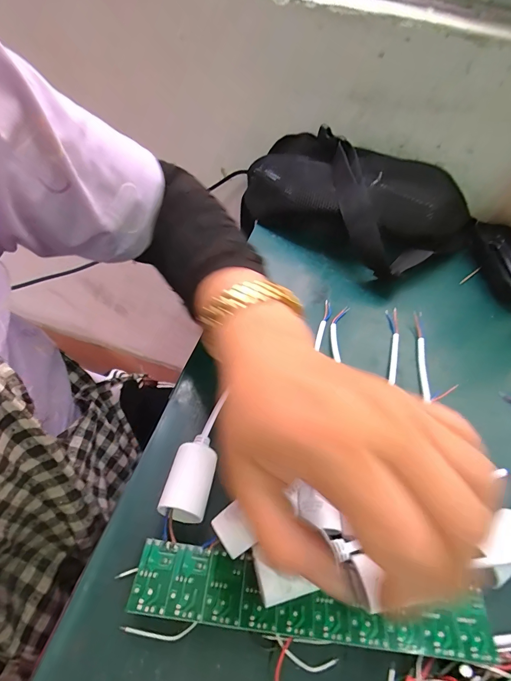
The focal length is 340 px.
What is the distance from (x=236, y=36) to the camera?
41.1 centimetres

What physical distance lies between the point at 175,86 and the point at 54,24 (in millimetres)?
176

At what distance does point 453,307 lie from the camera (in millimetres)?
378

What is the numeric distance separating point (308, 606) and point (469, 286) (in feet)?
1.177

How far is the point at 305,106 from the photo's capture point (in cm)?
47.8

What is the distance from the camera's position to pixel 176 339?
38.28 inches

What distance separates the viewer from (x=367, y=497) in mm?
104

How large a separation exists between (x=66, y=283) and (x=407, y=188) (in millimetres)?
867

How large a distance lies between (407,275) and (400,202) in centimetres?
9.4

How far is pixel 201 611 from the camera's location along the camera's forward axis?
0.185 m

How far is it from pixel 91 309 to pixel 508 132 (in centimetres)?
97.0

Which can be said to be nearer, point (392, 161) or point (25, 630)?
point (25, 630)

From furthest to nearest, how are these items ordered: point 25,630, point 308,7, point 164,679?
point 308,7, point 25,630, point 164,679

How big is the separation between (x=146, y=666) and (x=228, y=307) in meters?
0.196

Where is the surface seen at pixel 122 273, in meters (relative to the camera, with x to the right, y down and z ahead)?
(-0.322, -0.163, 0.832)

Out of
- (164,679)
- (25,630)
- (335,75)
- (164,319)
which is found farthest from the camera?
(164,319)

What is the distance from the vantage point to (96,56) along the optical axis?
0.499 metres

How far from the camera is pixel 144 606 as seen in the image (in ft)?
0.600

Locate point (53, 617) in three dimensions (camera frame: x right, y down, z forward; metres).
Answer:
(-0.158, 0.216, 0.267)

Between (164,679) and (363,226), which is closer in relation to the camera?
(164,679)

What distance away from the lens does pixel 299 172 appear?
0.407 m

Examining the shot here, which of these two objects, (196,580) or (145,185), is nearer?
(196,580)

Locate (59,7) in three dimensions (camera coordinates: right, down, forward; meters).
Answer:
(-0.262, -0.445, 0.457)
